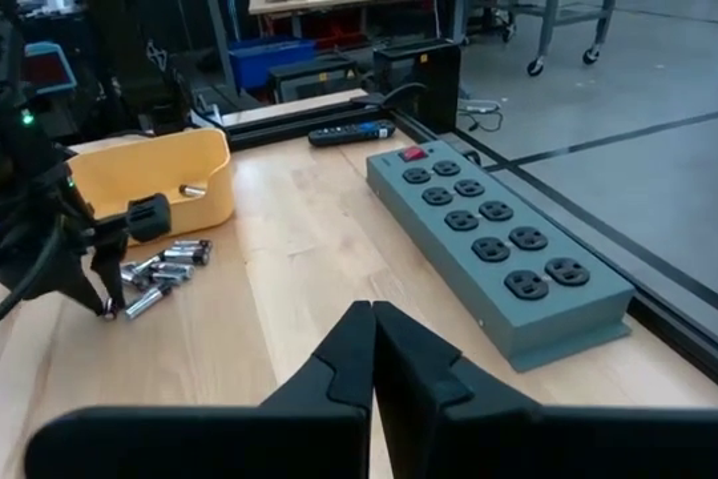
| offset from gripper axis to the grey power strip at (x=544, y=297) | 6.0 inches to the right, then 4.0 inches down |
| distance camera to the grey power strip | 13.0 inches |
